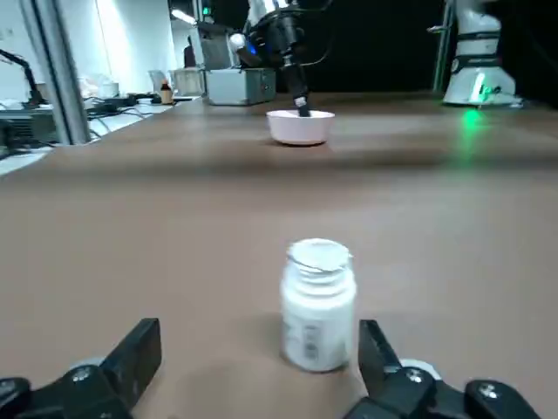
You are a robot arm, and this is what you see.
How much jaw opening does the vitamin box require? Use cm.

Approx. 3.4 cm

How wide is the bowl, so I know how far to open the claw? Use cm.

Approx. 4.7 cm

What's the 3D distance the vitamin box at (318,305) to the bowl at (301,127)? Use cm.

Approx. 44.9 cm

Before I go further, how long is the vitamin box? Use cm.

Approx. 6.3 cm

